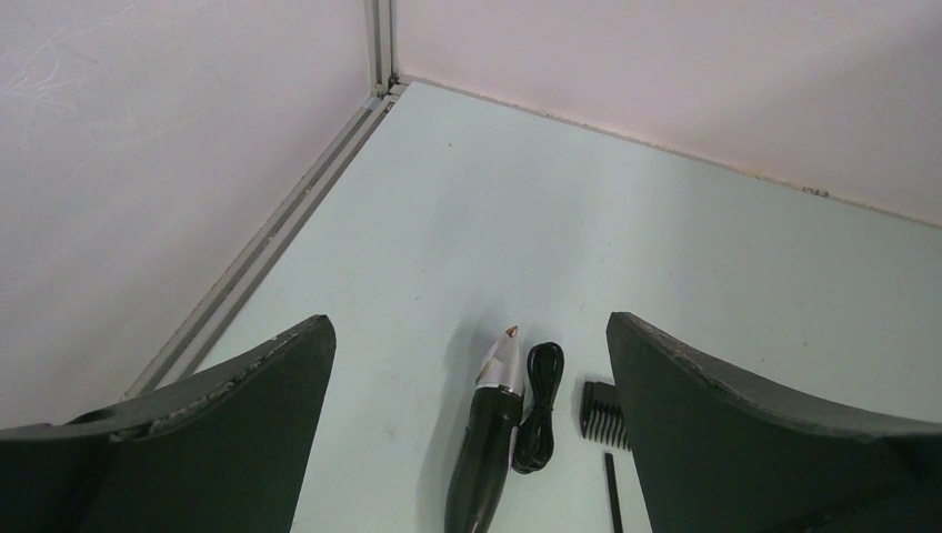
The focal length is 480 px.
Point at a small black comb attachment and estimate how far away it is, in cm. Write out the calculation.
Location: (603, 428)
Edge pixels: (593, 382), (606, 443)
Size in pixels = √((606 - 593)² + (443 - 382)²) = 62 px
Physical size ≈ 5.0 cm
Distance = focal length × physical size / size in pixels = 480 × 5.0 / 62 = 38.7 cm
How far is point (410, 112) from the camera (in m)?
0.627
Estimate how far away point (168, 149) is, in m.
0.392
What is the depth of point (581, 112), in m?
0.656
